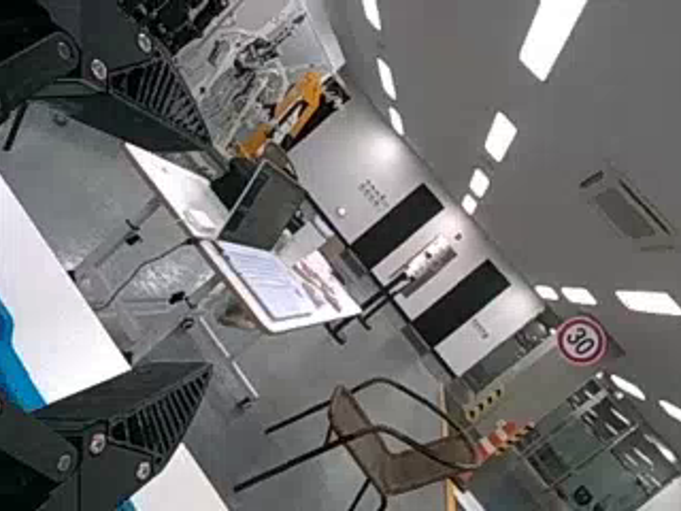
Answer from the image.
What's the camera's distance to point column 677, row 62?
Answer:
7.4 ft.
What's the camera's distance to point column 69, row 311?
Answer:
1.5 ft.
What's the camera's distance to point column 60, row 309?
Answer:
1.5 ft.
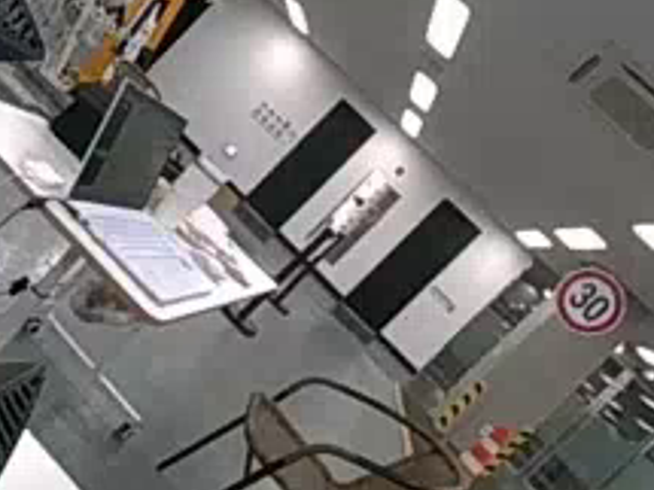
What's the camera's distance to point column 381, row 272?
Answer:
32.1 ft.
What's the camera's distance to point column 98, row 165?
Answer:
3.7 ft.
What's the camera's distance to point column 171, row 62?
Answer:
27.9 ft.
